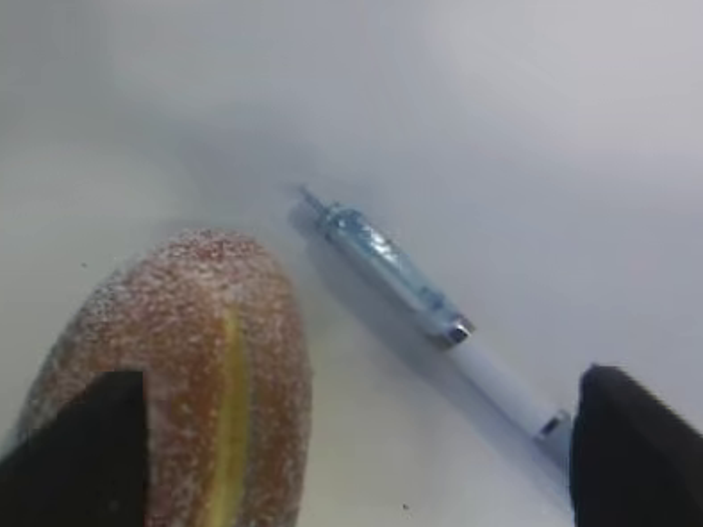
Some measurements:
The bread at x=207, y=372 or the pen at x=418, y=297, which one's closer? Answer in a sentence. Looking at the pen at x=418, y=297 and the bread at x=207, y=372, what sits nearer the lens is the bread.
